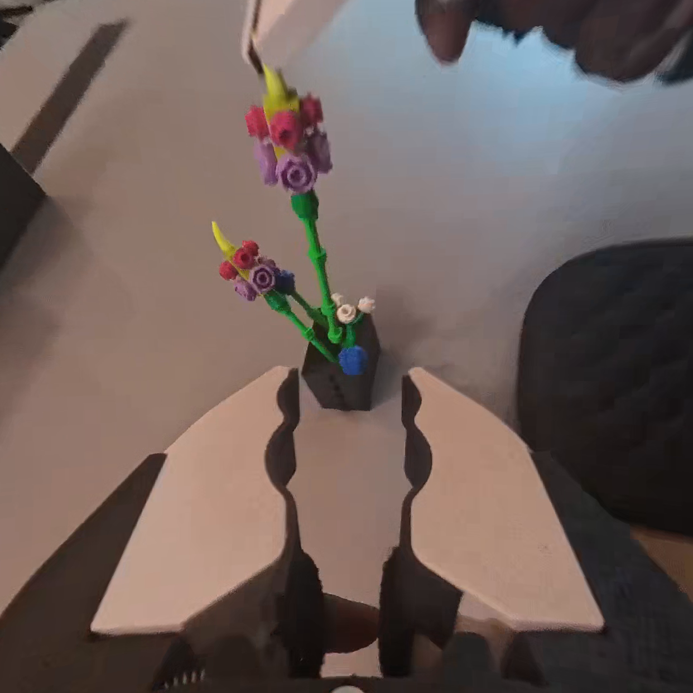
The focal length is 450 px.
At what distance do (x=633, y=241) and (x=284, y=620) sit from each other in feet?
0.767

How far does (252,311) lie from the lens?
0.263 metres

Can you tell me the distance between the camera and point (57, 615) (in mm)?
59

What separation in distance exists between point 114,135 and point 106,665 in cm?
45.0

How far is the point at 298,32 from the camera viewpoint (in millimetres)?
99

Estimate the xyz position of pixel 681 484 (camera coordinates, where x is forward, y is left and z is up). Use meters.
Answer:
(0.145, -0.113, -0.047)

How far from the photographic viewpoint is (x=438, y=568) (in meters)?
0.065

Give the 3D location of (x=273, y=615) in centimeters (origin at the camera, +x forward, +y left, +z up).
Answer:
(6.7, 1.2, -4.3)

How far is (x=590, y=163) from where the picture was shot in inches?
10.32

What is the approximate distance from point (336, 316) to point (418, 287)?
0.081 m

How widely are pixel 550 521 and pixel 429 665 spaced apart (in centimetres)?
10.0

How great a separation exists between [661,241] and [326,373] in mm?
156

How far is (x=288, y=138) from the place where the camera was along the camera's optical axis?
11.0 cm

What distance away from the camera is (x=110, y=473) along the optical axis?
0.224m

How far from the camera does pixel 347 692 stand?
4.7 centimetres

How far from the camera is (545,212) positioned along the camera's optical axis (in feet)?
0.821

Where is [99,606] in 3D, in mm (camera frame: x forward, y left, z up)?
(61, 36, -38)

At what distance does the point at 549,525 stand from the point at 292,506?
0.045 meters
